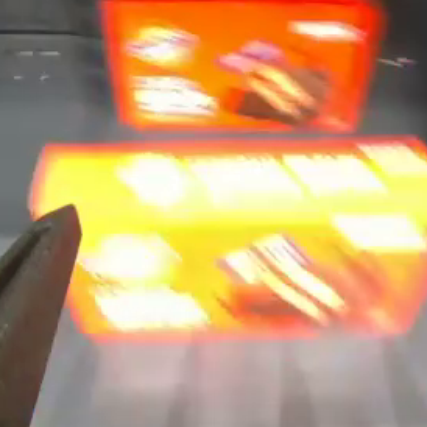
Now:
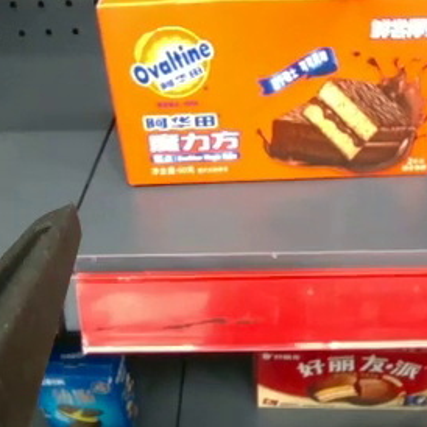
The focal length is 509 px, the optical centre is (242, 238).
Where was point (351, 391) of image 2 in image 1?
hidden
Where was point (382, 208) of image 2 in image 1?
[345, 374]
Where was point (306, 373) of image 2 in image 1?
hidden
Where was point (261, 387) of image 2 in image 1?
hidden
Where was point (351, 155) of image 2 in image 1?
[317, 313]
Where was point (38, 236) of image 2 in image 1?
on the gripper
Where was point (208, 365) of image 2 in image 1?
hidden
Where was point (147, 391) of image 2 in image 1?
hidden
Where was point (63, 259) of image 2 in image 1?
on the gripper
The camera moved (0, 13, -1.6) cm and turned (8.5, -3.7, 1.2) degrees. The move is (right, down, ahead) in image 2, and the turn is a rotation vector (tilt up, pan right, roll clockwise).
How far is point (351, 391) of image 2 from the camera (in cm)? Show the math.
Same point in image 1: hidden, so can't triangulate
Depth by eye ≈ 62.6 cm
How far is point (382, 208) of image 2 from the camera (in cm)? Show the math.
Same point in image 1: (345, 374)
Lens distortion: small
Without the rotation = (345, 374) rotated by (-8.5, 3.7, -1.2) degrees = (390, 459)
Shift in y = 459 − 208 = 251 px
Pixels from centre = 459 − 238 = 221 px
Depth = (focal length × move down − pixels from centre × move ahead) / shift = (509 × 13 − 221 × (-1.6)) / 251 = (6617 − (-353.6)) / 251 = 6970.6 / 251 = 27.8 cm
